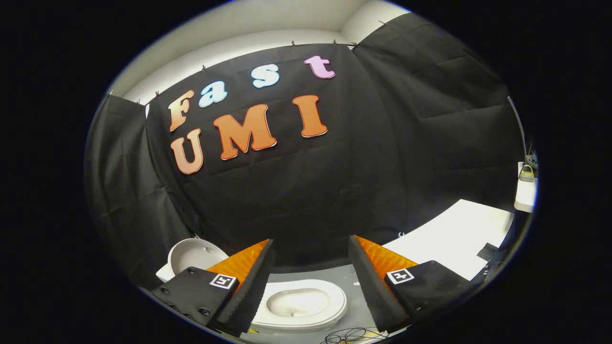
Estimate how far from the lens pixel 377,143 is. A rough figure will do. 105 centimetres
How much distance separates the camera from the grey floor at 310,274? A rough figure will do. 95 centimetres
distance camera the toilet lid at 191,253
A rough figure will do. 41 centimetres
